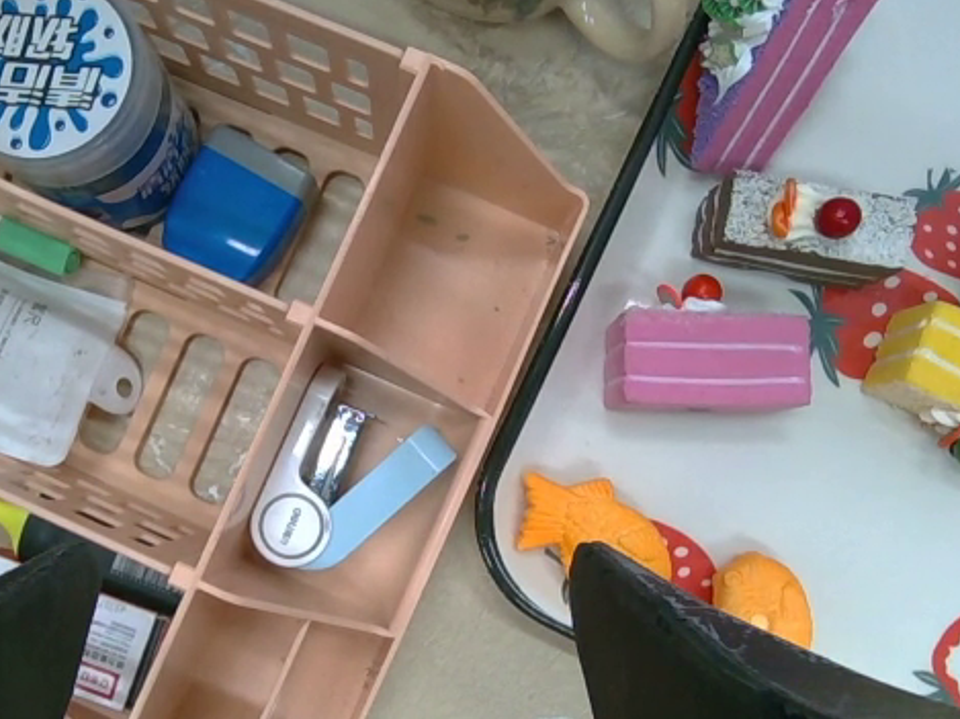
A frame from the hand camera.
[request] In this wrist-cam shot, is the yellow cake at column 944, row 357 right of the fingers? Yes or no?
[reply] Yes
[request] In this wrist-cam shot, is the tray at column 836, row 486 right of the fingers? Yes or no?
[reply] Yes
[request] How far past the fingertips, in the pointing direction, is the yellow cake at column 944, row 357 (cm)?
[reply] 12.0 centimetres forward.
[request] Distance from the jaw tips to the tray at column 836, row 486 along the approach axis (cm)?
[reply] Approx. 10.3 centimetres.
